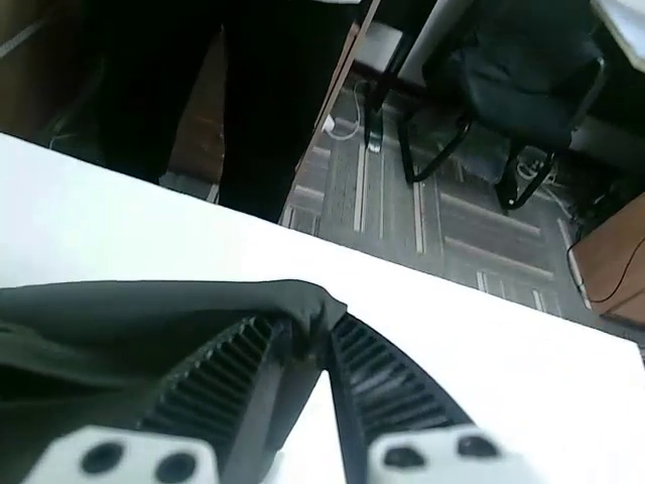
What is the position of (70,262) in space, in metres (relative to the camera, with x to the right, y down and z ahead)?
(-0.208, 0.016, 0.361)

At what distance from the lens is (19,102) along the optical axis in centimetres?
133.1

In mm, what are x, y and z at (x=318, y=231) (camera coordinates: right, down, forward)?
(-43, -34, 1405)

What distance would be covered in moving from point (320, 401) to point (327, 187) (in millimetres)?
1222

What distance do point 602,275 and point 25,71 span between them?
6.454 ft

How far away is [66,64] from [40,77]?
0.524ft

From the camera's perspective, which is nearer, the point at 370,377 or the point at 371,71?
the point at 370,377

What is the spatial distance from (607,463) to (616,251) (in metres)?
1.384

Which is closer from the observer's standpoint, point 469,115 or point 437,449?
point 437,449

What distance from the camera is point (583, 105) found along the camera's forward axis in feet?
4.848

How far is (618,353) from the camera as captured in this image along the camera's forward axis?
0.493 m

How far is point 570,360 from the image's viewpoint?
1.529 ft

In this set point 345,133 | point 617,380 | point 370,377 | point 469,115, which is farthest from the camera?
point 345,133

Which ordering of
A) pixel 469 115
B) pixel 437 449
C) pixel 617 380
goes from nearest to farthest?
pixel 437 449 → pixel 617 380 → pixel 469 115

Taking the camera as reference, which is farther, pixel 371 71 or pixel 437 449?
pixel 371 71

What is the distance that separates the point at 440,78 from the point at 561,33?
38.7 centimetres

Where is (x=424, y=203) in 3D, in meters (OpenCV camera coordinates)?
(0.332, -0.142, 1.639)

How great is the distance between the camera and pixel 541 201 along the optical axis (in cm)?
186.7

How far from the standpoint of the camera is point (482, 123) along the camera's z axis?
1382 mm

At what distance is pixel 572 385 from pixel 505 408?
3.64 inches

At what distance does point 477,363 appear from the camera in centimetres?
42.6

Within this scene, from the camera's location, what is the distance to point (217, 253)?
1.339 ft

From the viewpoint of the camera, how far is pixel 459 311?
459 millimetres
